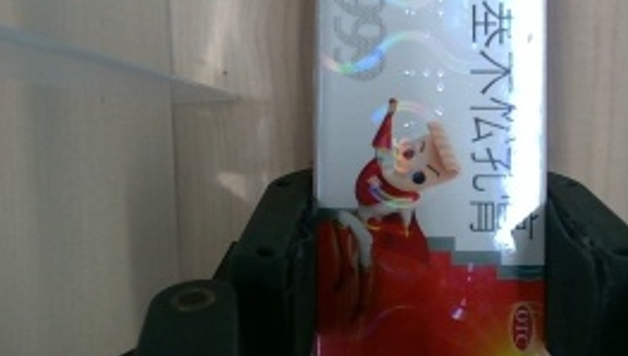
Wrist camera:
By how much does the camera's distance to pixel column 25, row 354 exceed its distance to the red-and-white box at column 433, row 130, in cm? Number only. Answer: 5.6
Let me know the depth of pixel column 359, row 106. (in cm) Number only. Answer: 8.9
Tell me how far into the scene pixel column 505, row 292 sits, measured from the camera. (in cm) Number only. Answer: 8.5
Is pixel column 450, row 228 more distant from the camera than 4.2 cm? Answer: yep
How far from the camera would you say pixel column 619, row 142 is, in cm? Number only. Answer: 11.6
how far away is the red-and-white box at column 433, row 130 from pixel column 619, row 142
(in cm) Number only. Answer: 6.1
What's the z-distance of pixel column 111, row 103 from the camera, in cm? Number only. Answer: 13.3
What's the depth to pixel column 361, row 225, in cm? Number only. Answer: 8.9
